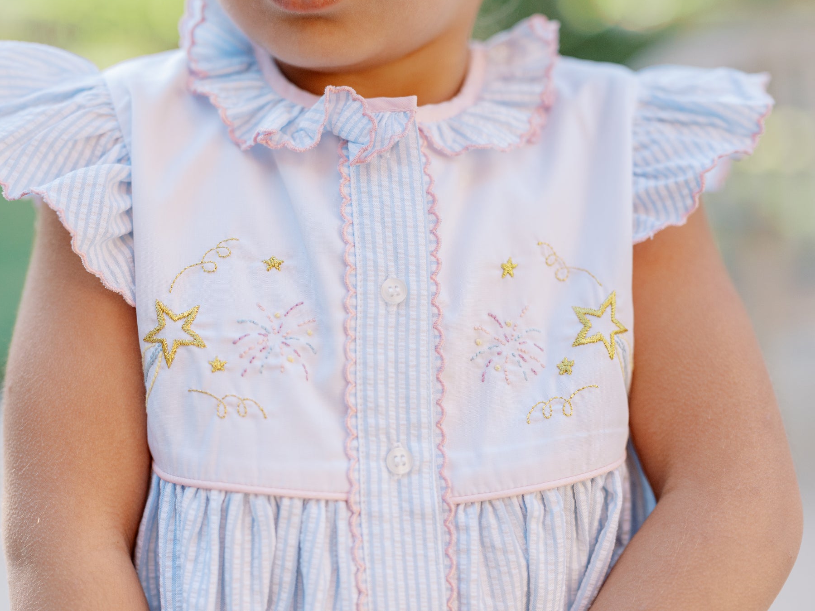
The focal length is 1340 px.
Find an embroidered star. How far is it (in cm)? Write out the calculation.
Position in the image: (183, 327)
Edge pixels: (169, 367), (173, 311)
Apparent span = sqrt((173 - 169)**2 + (367 - 311)**2) = 56 px
True span ~ 2.2 cm
Depth = focal length * true span / apparent span = 1340 * 2.2 / 56 = 52.6 cm
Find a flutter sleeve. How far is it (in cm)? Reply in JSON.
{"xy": [53, 143], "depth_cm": 55.3}
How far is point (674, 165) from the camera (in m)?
0.580
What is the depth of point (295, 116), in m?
0.573
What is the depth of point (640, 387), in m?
0.573
